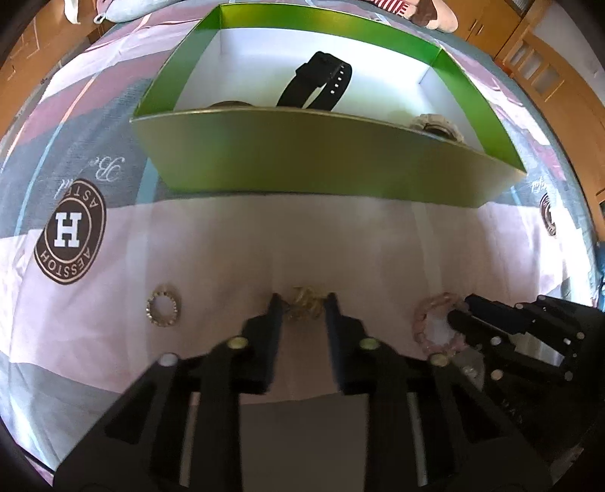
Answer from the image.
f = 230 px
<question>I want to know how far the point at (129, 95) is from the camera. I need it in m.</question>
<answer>roughly 0.148 metres</answer>
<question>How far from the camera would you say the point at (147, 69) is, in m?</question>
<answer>roughly 0.181 metres</answer>
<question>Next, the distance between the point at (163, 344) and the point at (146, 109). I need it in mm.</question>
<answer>roughly 129 millimetres</answer>
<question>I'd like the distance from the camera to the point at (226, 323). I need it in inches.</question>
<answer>roughly 4.8 inches</answer>
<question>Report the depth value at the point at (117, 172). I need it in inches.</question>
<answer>roughly 5.3 inches</answer>
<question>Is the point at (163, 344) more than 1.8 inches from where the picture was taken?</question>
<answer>yes</answer>
